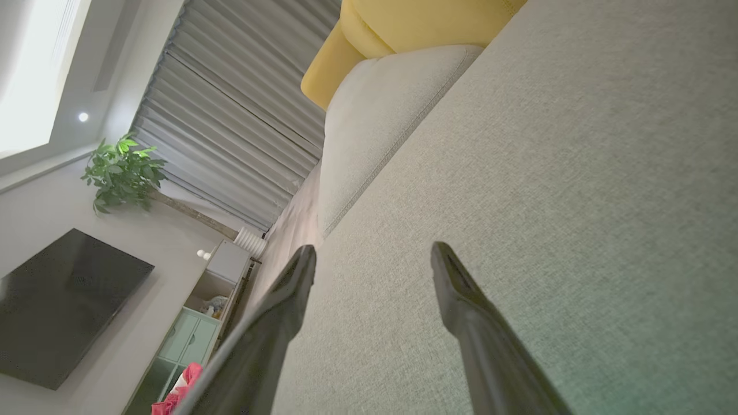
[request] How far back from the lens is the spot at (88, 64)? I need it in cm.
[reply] 251.1 cm
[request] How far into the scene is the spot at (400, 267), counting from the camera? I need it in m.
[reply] 0.251 m
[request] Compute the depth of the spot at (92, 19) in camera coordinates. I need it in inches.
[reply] 89.1 in
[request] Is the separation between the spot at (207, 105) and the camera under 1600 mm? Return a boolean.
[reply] False
